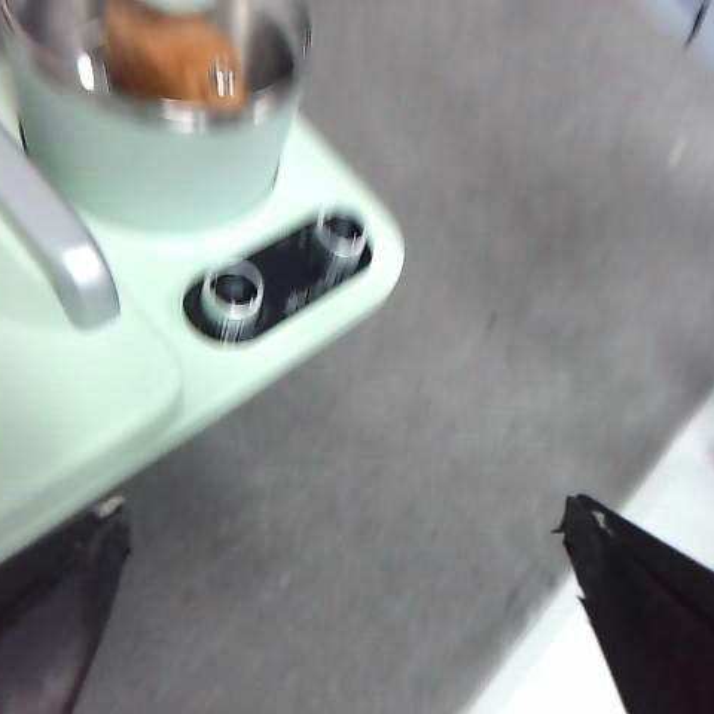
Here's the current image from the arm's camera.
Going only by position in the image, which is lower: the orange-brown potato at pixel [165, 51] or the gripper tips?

the gripper tips

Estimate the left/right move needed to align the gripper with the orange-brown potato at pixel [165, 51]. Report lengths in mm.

left: 94

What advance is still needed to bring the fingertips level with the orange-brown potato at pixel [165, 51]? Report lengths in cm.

28

